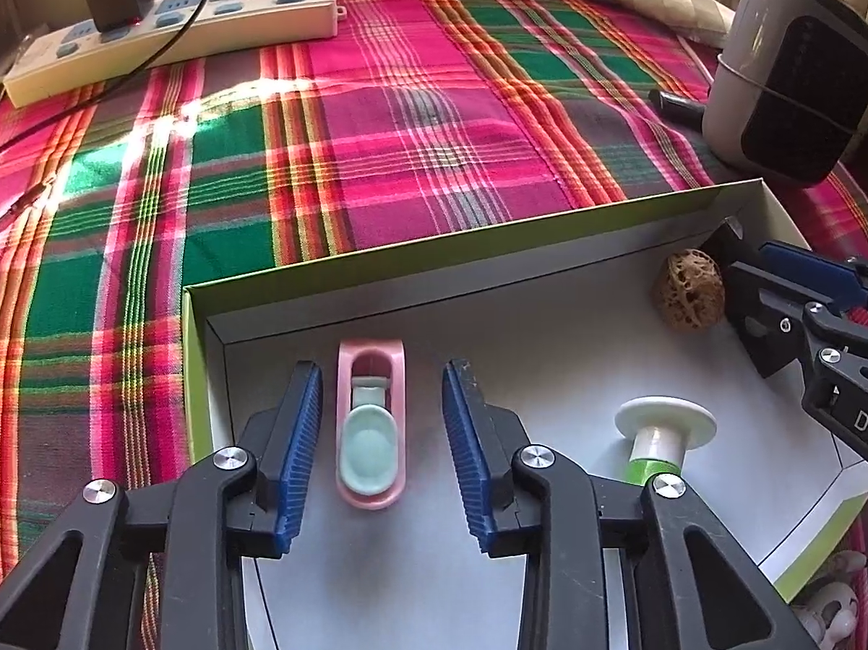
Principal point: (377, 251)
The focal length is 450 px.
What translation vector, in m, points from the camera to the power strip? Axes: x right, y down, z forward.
(-0.054, -0.157, 0.242)
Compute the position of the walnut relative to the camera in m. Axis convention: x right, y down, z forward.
(0.108, 0.010, 0.129)
